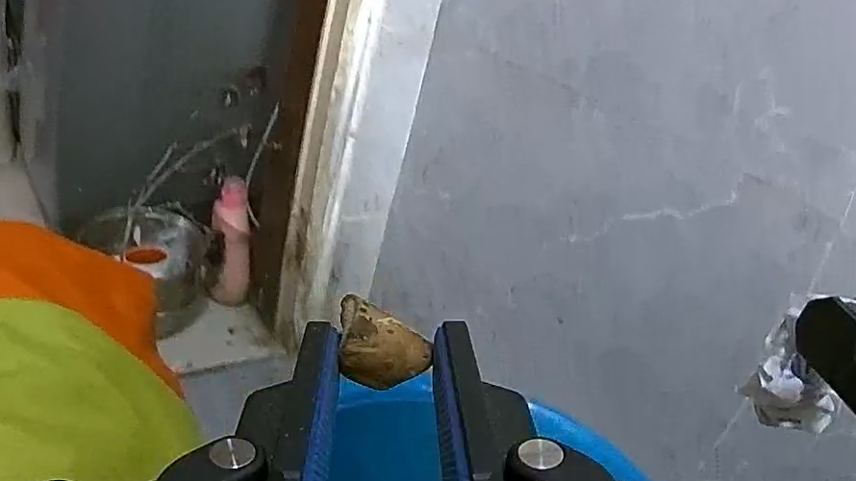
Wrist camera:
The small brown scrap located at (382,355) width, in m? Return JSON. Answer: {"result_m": 0.020}
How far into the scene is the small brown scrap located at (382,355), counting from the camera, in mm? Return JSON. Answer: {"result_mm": 119}
